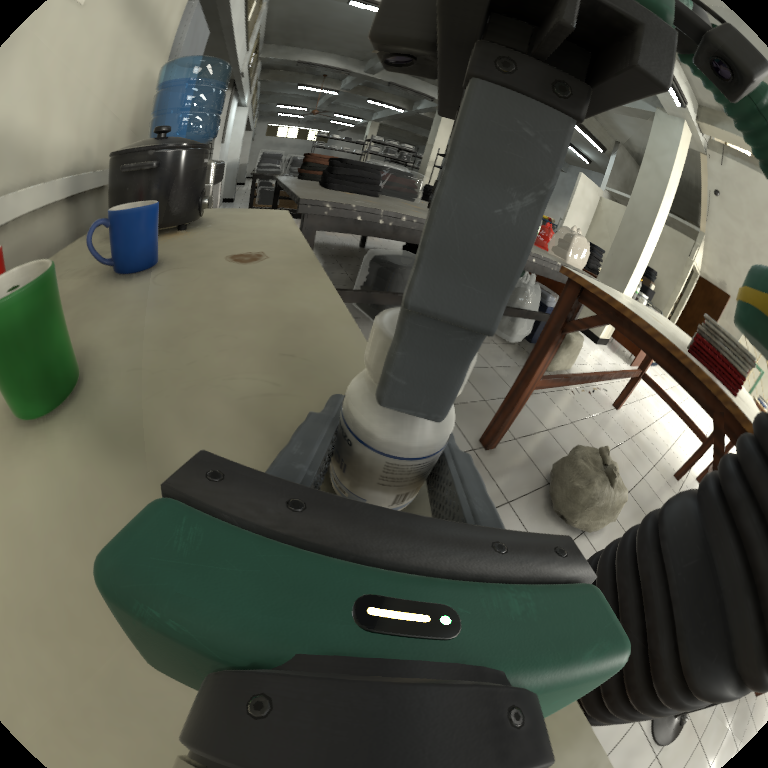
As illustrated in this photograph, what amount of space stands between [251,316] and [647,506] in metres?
2.189

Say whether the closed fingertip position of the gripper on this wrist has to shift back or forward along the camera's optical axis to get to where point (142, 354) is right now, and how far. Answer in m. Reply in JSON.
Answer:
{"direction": "forward", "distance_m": 0.021}

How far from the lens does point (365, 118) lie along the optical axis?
9072 mm

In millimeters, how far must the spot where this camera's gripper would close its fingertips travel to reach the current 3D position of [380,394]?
90

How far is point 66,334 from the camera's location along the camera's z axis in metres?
0.138

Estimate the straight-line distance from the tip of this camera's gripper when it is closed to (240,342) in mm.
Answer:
158

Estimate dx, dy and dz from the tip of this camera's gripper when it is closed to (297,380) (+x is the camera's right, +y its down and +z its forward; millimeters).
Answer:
(-68, -28, 47)

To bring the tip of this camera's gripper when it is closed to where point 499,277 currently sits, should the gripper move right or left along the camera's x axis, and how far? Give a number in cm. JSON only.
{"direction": "right", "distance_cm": 2.5}

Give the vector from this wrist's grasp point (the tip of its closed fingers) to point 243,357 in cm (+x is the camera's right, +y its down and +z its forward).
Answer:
(-11.8, -4.8, 5.2)

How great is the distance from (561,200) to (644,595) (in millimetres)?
11631

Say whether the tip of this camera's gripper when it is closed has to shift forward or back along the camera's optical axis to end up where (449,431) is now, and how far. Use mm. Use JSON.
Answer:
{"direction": "back", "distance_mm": 54}

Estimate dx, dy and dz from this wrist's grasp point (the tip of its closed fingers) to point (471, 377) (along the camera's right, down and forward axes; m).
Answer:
(0.553, -0.067, 1.716)

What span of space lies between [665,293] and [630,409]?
3.606m

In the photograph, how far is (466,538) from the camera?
0.067 meters

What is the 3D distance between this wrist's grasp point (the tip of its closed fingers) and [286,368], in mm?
104

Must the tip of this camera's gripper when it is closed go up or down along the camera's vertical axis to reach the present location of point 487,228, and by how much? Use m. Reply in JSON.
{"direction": "up", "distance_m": 0.060}

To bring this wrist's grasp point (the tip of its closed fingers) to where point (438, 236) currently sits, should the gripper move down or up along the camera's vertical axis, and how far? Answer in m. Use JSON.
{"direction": "up", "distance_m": 0.059}

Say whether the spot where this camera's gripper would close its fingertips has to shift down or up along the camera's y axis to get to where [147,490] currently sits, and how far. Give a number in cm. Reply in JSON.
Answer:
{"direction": "down", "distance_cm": 3.3}

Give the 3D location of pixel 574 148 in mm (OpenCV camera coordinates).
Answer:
(5092, -6295, 5394)

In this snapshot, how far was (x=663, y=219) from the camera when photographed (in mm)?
2349
